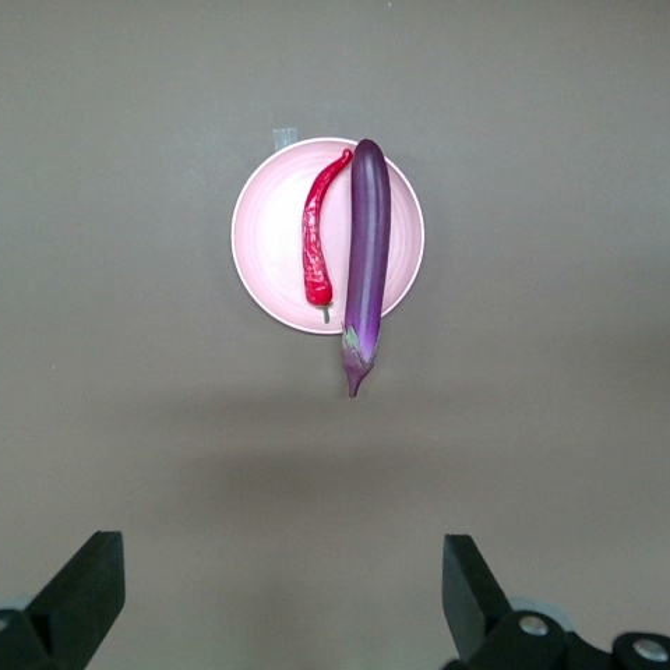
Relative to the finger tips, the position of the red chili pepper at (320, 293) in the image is higher.
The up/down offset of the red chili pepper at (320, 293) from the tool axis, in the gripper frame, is 3.0 inches up.
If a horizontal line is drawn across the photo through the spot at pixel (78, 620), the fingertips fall above it.
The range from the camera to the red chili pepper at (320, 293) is 21.9 inches.
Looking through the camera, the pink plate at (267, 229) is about 22.0 inches away.
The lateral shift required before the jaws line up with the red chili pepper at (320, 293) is 0.4 inches to the right.
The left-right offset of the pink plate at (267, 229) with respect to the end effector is 1.8 inches to the left.
